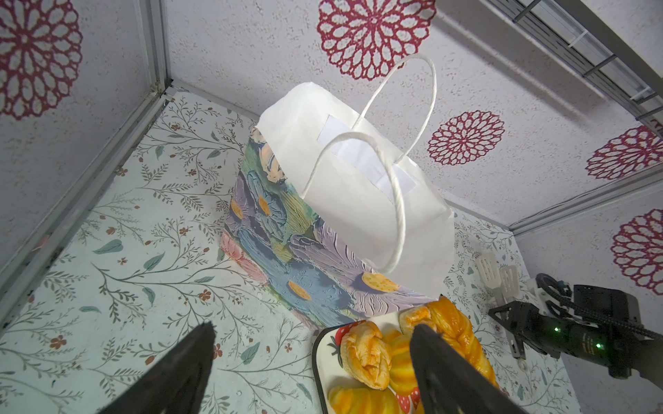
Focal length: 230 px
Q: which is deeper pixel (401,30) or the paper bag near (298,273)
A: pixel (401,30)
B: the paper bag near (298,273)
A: A
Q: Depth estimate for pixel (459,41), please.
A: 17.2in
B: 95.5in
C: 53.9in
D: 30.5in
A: A
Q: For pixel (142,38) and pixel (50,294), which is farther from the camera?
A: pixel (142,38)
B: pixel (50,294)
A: A
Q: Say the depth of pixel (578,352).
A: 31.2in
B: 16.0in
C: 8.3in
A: B
